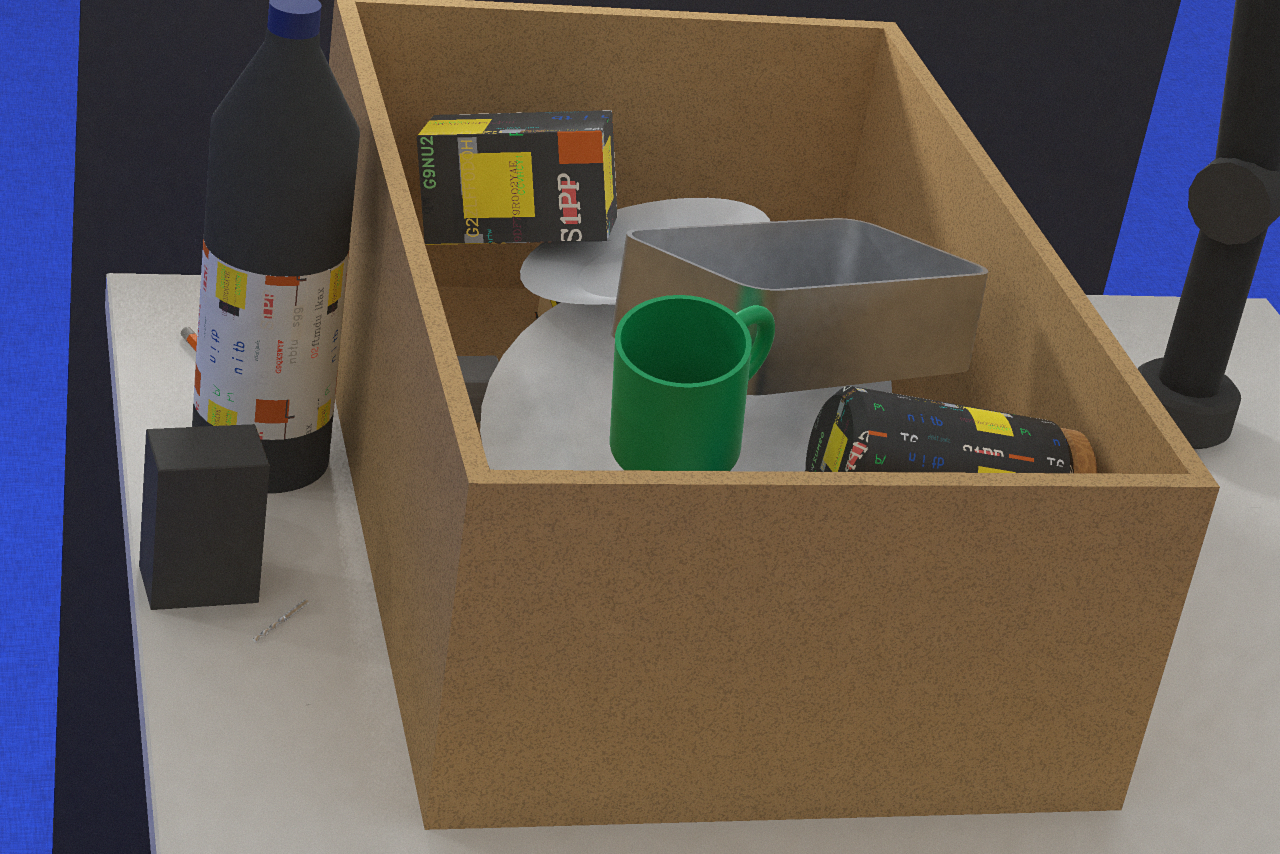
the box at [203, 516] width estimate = 0.07 m
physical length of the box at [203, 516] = 0.11 m
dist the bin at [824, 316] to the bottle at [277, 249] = 0.33 m
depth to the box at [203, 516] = 1.50 m
